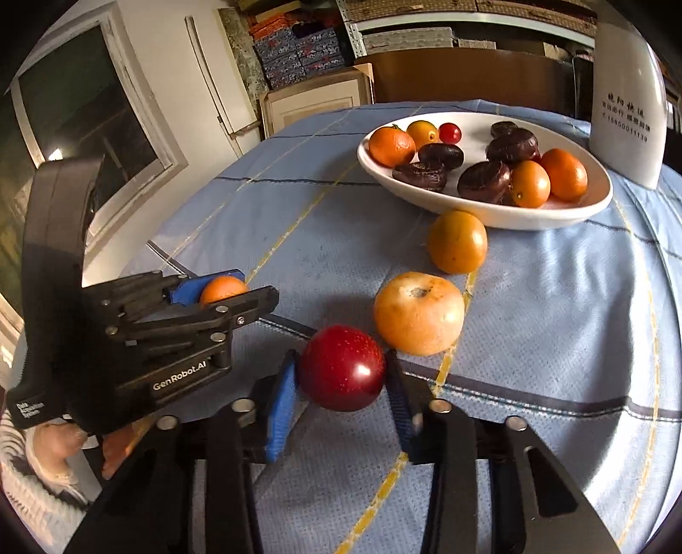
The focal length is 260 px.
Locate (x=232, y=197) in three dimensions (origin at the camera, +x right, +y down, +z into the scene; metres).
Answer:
(-0.154, -0.130, 0.327)

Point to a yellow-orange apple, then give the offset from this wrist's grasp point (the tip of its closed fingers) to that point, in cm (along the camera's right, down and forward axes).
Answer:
(419, 313), offset (3.1, -2.6, -2.0)

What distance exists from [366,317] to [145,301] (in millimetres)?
145

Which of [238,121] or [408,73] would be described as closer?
[408,73]

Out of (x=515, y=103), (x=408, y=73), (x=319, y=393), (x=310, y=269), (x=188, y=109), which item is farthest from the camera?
(x=188, y=109)

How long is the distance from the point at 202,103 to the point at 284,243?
1310mm

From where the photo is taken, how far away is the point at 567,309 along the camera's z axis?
0.370 feet

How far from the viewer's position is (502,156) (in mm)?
149

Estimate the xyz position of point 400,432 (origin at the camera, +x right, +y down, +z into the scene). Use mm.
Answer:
(20, 50, 82)

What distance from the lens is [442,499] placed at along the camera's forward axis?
0.134 ft

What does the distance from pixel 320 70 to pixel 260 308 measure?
1418 mm

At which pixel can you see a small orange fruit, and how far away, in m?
(457, 241), 0.131 m

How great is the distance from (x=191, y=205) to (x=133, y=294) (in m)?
0.30

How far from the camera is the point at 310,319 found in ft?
0.53

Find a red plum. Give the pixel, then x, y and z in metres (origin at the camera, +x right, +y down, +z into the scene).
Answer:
(342, 367), at (0.000, 0.030, 0.099)

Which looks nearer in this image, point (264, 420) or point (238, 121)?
point (264, 420)

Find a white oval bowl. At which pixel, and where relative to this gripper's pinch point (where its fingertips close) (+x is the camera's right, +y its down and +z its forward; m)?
(490, 212), offset (0.085, -0.082, 0.002)

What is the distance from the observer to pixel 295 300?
6.83 inches

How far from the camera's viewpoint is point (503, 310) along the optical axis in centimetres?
12.8

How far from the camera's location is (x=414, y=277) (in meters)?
0.12

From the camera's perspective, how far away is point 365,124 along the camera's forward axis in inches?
15.79
